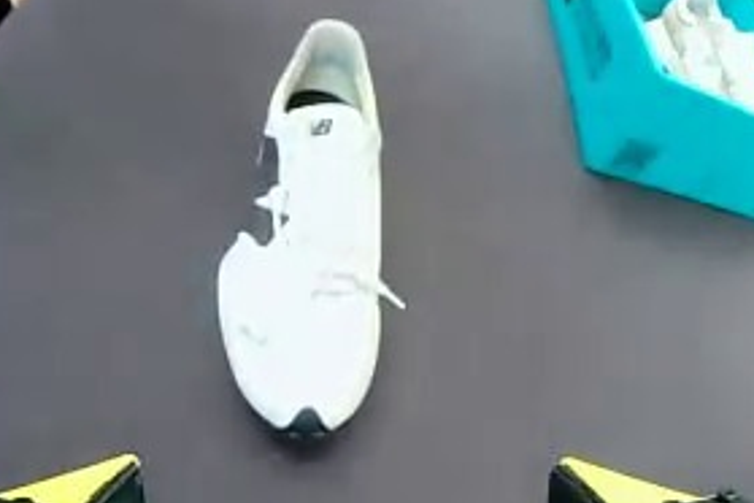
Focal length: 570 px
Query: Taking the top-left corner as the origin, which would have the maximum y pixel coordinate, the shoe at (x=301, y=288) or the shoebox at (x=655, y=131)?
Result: the shoe
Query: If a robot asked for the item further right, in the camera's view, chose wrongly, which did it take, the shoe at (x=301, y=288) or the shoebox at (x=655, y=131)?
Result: the shoe
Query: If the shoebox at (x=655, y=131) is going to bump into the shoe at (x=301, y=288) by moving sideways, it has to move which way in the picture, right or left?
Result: left
